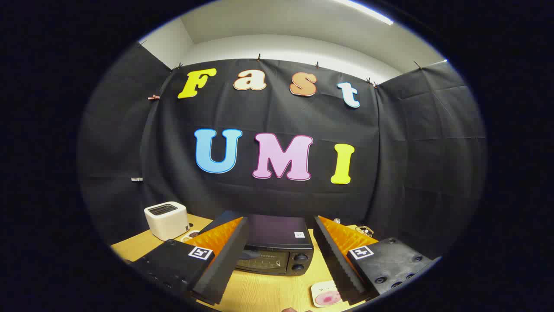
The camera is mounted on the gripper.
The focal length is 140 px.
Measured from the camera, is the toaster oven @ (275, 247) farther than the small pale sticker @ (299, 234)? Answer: No
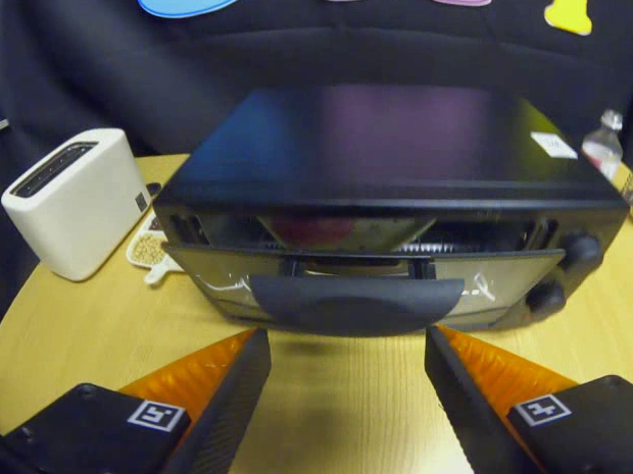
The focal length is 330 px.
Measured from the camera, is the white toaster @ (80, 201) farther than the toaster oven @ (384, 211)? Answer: Yes
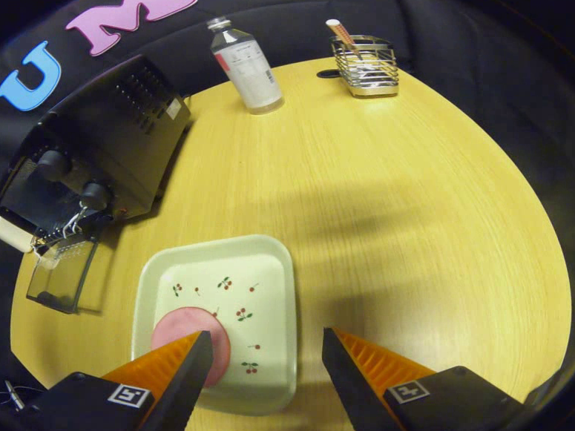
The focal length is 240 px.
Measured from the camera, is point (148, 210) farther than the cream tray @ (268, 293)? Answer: Yes
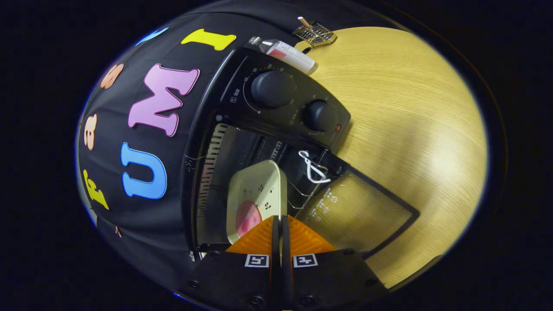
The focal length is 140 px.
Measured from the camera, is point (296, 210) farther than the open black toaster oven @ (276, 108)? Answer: Yes
